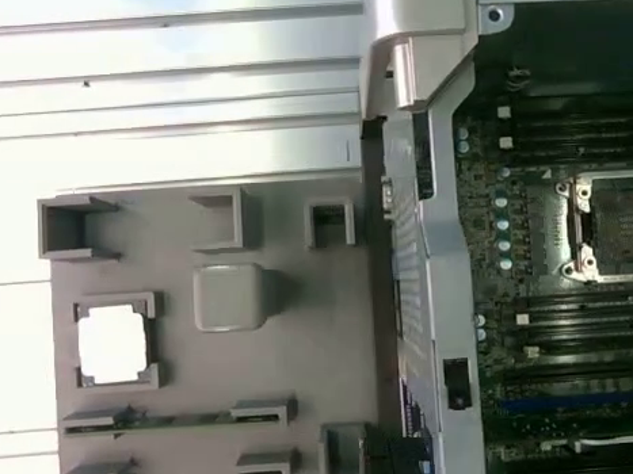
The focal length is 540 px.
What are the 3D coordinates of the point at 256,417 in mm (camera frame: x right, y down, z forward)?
(-38, 118, 350)

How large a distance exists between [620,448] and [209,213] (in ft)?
0.946

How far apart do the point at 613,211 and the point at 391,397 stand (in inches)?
7.70

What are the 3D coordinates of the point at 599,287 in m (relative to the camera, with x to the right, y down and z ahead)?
(0.191, 0.034, 0.347)

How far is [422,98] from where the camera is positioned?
21.3 cm

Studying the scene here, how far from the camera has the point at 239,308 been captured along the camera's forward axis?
0.231 m

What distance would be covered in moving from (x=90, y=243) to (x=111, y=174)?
1.99 inches

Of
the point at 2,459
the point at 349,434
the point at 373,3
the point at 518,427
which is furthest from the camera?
the point at 2,459

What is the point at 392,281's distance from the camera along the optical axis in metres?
0.356

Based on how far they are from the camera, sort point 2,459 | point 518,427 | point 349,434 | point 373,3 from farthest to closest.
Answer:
point 2,459 → point 349,434 → point 518,427 → point 373,3

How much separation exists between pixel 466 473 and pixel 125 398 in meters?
0.253

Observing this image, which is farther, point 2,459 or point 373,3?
point 2,459

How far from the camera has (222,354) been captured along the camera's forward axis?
368mm

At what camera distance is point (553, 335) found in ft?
1.135

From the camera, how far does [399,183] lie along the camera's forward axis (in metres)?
0.288

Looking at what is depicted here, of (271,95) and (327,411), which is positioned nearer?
(327,411)

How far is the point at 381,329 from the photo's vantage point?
360 mm

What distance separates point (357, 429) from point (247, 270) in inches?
6.99

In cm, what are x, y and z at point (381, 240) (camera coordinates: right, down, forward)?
(4.4, 0.3, 35.7)

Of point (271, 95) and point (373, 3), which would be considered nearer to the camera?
point (373, 3)

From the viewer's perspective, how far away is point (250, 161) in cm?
38.3

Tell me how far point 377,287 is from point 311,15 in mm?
200

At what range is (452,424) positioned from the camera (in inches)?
7.88
